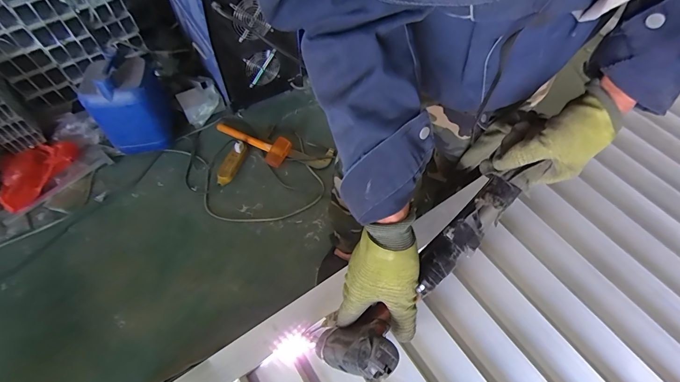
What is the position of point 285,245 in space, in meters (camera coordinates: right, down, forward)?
(-0.181, 0.183, 1.106)

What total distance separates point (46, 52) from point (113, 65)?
32.9 cm

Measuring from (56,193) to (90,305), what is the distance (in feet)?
1.479

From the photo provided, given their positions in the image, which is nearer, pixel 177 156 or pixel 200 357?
pixel 200 357

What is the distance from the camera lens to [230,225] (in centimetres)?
113.9

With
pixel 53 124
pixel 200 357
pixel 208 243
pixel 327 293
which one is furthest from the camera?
pixel 53 124

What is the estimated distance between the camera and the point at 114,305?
100.5 centimetres

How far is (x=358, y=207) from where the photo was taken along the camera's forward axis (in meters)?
0.359

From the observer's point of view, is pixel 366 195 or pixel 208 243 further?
pixel 208 243

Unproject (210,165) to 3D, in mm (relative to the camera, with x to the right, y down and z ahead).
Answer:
(-477, -94, 1217)

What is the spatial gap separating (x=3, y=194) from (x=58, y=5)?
0.660 m

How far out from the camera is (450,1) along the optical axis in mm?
227

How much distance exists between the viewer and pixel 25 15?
110.5 centimetres

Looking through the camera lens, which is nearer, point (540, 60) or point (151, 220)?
point (540, 60)

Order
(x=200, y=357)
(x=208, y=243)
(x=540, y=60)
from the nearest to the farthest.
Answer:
(x=540, y=60)
(x=200, y=357)
(x=208, y=243)

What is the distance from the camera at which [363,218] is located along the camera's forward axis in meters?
0.358

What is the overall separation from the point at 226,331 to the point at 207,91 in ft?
2.863

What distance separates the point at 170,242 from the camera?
111.4 centimetres

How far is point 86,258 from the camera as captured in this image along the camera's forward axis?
1.077 metres

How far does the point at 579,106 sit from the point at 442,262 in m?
0.239

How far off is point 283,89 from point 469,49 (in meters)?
1.052

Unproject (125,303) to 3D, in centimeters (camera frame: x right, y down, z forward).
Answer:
(-65.5, 34.5, 100.8)

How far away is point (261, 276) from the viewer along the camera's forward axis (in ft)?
3.431
